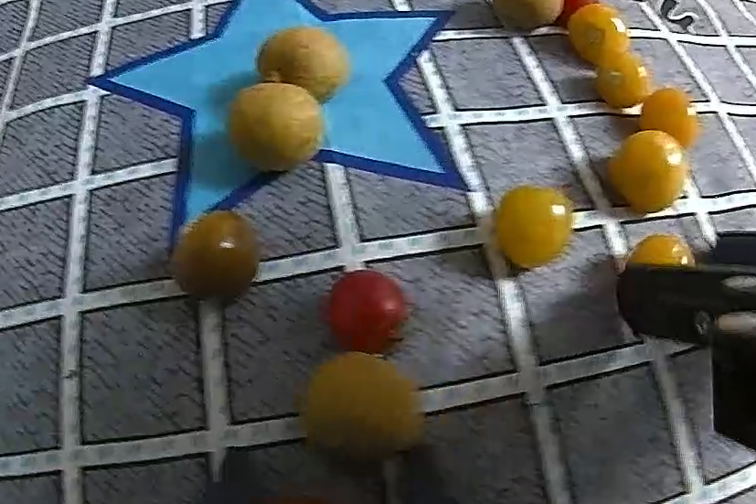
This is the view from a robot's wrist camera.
<question>Which side of the brown fruit @ (273,123), right or left from the camera's view, can a gripper come in from sideways with no risk of bumping the yellow fruit @ (649,168)?</question>
<answer>left</answer>
<question>To avoid crossing, the arm entering from the image's left edge should take which object, the brown fruit @ (273,123) or the yellow fruit @ (649,168)?</question>
<answer>the brown fruit</answer>
